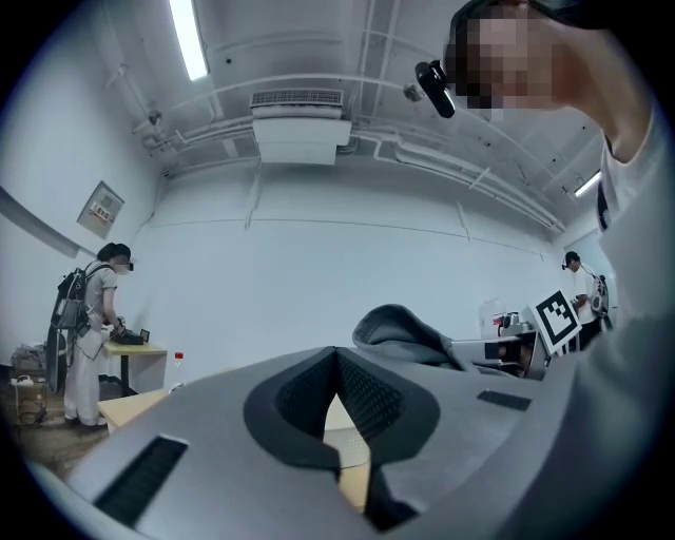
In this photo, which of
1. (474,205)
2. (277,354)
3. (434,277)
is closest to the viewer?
(277,354)

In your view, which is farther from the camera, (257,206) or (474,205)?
(474,205)

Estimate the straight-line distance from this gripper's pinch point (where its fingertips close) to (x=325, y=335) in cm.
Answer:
123.1

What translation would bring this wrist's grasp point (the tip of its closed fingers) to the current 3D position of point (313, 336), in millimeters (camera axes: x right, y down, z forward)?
(-197, 498, 1113)

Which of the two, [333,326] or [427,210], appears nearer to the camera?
[333,326]

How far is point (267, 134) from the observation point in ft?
4.266

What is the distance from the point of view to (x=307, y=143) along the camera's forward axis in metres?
1.444

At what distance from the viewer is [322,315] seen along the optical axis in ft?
4.226

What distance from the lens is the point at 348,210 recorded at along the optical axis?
1.695 meters

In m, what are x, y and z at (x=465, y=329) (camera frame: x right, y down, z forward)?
(1.338, 0.635, 1.342)

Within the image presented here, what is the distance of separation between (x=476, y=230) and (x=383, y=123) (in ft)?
6.191

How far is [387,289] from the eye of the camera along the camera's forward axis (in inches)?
55.91

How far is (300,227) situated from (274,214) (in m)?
0.334

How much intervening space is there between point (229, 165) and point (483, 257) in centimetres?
371.7

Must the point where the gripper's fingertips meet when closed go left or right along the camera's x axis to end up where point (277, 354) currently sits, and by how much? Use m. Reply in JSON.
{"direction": "left", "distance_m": 0.482}

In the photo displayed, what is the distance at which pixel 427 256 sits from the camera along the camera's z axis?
5.209 feet

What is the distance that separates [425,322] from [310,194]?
1813mm

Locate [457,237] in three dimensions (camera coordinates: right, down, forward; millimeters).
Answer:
(1526, -395, 1736)

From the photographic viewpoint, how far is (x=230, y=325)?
117.9cm

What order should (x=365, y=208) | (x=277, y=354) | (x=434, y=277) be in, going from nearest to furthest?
(x=277, y=354), (x=434, y=277), (x=365, y=208)

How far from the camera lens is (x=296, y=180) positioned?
1806mm

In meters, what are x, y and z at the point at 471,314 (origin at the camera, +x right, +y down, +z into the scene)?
(1.468, 0.503, 1.402)

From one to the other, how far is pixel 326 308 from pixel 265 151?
182.8cm

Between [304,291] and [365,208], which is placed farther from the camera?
[365,208]

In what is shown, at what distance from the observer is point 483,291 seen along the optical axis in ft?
4.961

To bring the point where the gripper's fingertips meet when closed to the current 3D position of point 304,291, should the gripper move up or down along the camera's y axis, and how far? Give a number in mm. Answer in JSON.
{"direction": "down", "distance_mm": 143}

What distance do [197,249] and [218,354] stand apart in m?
1.100
